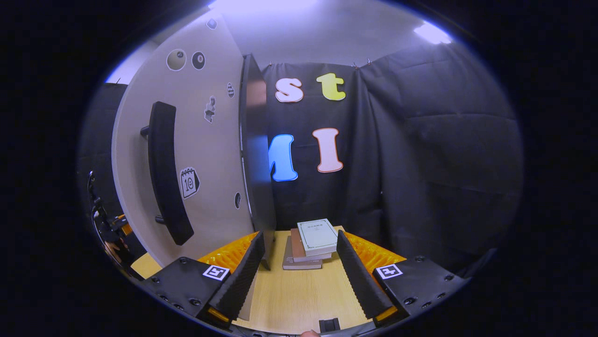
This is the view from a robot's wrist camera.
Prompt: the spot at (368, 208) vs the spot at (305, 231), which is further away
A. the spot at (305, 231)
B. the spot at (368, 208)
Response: B.

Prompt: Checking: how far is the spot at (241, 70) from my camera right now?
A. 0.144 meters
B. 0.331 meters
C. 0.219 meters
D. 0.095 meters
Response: B.

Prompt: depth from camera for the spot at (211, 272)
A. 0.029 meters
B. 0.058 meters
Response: B.

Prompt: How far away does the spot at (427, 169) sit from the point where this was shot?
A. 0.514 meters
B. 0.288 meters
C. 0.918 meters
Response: A.

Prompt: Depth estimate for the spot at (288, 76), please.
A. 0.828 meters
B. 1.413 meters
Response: A.

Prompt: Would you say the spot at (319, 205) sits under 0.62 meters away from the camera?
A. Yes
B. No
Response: B.

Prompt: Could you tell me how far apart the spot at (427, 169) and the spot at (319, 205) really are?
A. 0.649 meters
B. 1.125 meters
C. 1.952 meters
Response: A.

